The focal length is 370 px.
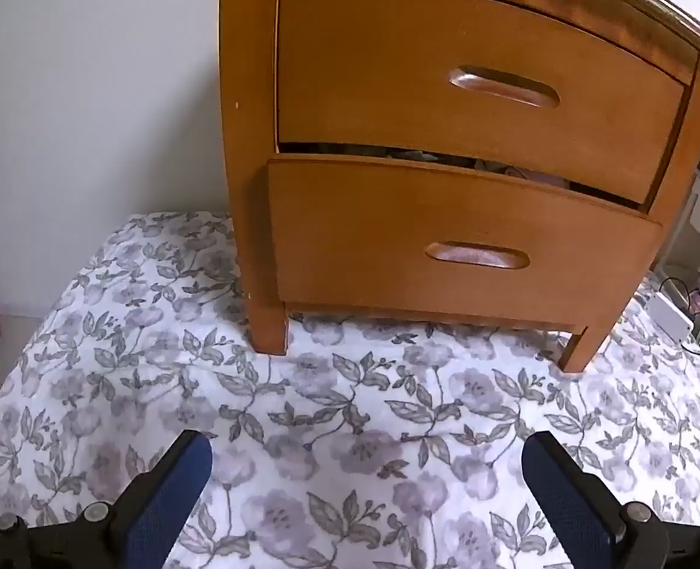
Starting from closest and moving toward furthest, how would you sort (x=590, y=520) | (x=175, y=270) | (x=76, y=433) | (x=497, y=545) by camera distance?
1. (x=590, y=520)
2. (x=497, y=545)
3. (x=76, y=433)
4. (x=175, y=270)

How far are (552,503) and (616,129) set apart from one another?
0.337 metres

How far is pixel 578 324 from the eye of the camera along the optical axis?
1.278 ft

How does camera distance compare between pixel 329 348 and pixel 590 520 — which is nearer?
pixel 590 520

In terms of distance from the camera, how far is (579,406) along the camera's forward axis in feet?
1.331

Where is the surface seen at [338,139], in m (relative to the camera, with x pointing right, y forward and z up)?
(-0.011, 0.300, 0.125)

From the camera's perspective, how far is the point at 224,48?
0.795ft

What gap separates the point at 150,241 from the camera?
661 millimetres

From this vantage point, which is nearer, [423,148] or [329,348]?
[423,148]

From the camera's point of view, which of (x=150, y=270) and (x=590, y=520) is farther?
(x=150, y=270)

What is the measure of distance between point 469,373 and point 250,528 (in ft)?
1.061

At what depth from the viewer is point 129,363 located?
431 mm

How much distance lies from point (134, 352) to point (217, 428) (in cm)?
18.4

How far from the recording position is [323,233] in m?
0.336

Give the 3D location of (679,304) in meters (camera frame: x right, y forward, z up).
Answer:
(0.765, 0.596, -0.017)

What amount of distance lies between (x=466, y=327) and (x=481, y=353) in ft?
0.162

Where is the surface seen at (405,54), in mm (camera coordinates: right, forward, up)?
(41, 249, 185)

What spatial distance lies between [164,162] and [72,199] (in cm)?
32.7

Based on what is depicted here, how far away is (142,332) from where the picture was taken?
1.560 ft

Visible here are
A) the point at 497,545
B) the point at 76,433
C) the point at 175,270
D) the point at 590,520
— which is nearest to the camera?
the point at 590,520

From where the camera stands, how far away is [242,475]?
0.331 metres

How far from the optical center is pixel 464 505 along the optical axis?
0.313m

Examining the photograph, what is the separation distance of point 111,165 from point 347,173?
2.305ft
